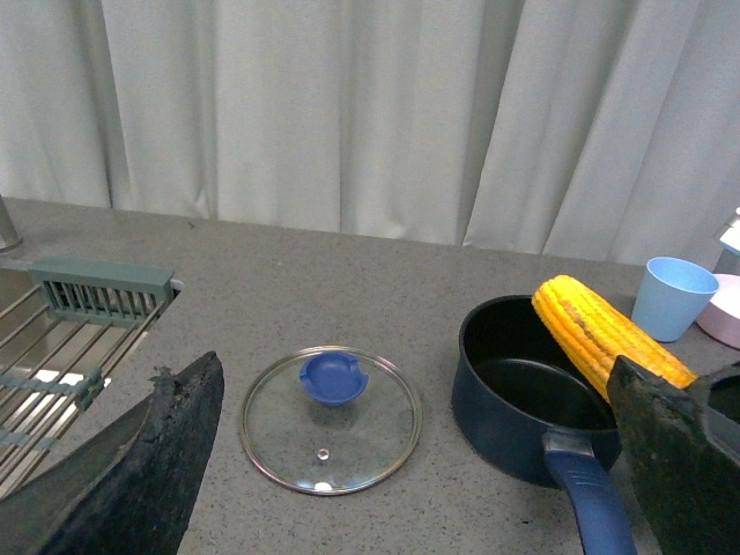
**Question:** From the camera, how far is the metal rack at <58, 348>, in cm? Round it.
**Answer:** 60

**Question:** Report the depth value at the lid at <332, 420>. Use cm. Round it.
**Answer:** 43

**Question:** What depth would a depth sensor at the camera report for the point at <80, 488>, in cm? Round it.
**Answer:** 6

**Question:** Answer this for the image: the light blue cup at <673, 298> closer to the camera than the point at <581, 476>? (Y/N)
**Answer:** N

